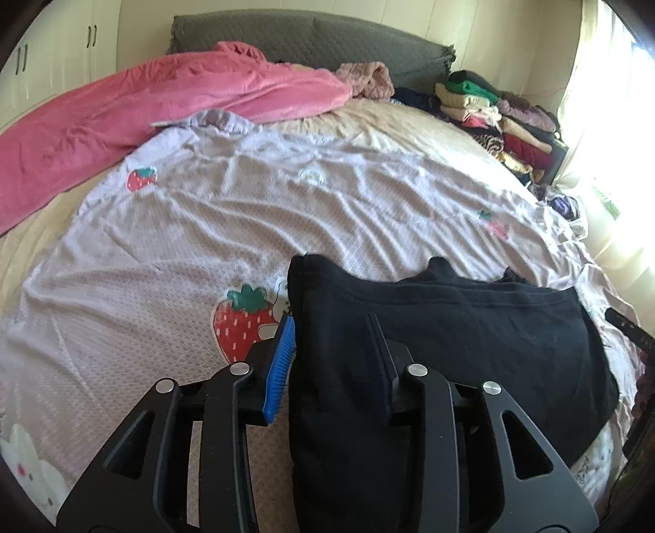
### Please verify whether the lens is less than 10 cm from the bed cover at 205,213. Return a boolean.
false

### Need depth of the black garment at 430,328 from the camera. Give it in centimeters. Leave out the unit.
17.3

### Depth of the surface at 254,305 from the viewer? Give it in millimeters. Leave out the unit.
184

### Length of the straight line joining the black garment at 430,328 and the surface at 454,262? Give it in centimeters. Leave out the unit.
13.3

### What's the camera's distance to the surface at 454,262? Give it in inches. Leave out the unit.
10.7

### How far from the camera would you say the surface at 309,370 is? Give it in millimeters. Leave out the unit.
127

